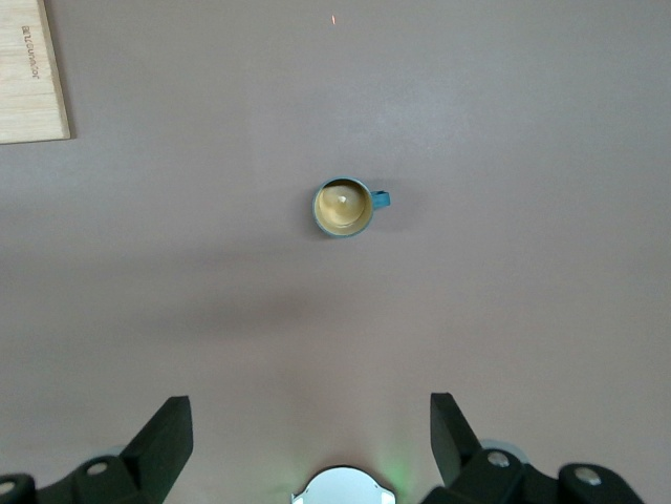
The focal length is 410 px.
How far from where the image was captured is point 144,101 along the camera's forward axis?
24.41 inches

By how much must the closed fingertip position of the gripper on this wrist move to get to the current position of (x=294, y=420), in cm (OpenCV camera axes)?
(-6.8, 23.8, 55.9)

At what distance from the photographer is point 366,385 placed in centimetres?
70.5

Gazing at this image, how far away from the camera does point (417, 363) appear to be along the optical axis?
0.69 meters

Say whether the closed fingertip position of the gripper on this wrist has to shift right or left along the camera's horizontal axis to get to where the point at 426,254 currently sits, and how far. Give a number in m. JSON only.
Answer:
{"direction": "right", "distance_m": 0.153}

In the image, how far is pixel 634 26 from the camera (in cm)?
58.0

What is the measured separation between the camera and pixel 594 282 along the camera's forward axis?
0.66 m

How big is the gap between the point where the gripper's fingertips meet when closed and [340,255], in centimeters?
50.0

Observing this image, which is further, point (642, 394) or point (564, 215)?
point (642, 394)

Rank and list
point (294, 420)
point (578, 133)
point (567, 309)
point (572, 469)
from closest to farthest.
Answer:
point (572, 469) < point (578, 133) < point (567, 309) < point (294, 420)

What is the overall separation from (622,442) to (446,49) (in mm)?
732

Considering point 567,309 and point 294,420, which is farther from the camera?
point 294,420

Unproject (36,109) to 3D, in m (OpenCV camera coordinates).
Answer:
(-0.460, -0.219, 0.612)

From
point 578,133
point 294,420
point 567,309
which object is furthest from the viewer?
point 294,420

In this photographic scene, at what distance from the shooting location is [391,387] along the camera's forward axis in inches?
27.75

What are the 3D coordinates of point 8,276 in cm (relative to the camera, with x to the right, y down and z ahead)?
(-55.9, 3.9, 68.3)

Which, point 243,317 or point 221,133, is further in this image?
point 243,317

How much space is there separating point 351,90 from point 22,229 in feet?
1.91

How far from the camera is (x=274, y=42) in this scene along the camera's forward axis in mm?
598

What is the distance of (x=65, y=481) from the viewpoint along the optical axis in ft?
0.33

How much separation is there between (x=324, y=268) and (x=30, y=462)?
67.2cm

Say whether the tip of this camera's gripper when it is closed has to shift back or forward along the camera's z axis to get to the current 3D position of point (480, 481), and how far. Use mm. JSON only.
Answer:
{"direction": "back", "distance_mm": 67}

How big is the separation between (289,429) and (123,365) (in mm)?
316

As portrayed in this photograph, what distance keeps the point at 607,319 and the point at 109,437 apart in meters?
0.90

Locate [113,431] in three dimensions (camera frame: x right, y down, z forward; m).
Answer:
(-0.412, 0.325, 0.738)

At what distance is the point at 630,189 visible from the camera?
62.6 cm

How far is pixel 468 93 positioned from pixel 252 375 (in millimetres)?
577
